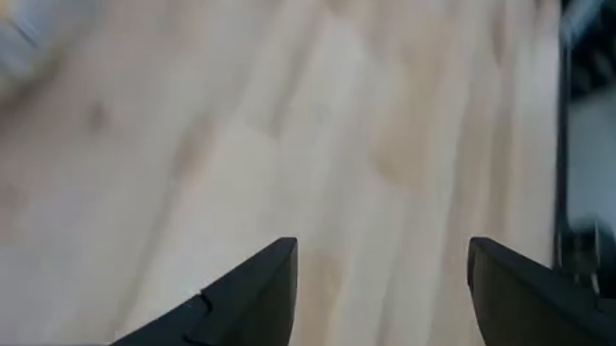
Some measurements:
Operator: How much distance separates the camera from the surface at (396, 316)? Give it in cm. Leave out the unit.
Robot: 35.9
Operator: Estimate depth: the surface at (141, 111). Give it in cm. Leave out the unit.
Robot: 34.0
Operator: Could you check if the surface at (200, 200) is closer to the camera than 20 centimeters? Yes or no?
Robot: no
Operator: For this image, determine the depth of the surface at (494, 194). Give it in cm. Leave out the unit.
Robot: 44.3
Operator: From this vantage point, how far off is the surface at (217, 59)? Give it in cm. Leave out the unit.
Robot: 37.7
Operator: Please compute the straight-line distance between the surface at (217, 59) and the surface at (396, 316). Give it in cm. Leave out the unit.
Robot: 26.2
